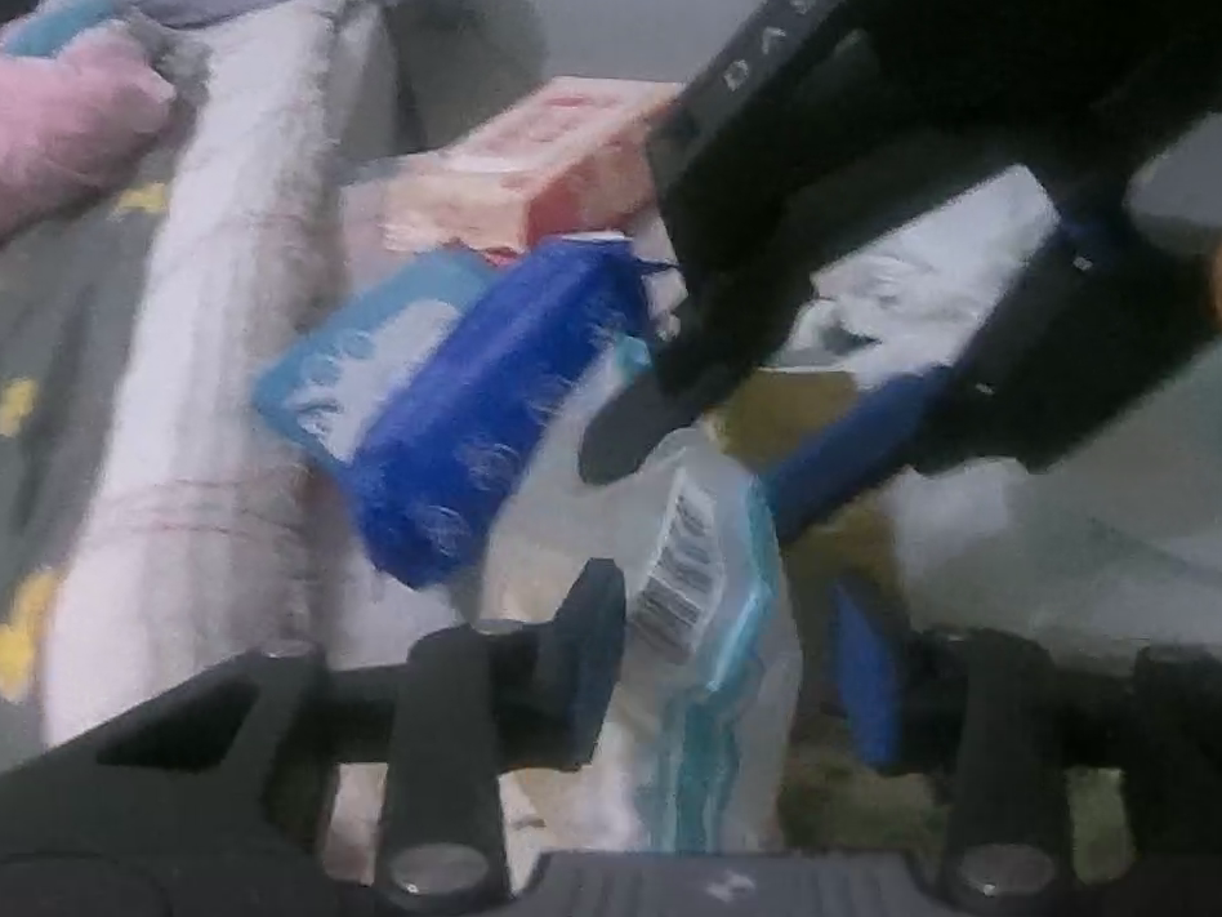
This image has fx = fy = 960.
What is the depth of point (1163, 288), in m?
0.18
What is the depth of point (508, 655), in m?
0.10
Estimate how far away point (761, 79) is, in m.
0.14
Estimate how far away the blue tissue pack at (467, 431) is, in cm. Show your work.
Actual span ≈ 12.5 cm
Opposite edges: (373, 560), (612, 236)
Span in pixels = √((612 − 373)² + (560 − 236)²) = 403 px
Distance from the camera = focal length × actual span ÷ span in pixels = 960 × 12.5 ÷ 403 = 29.8 cm
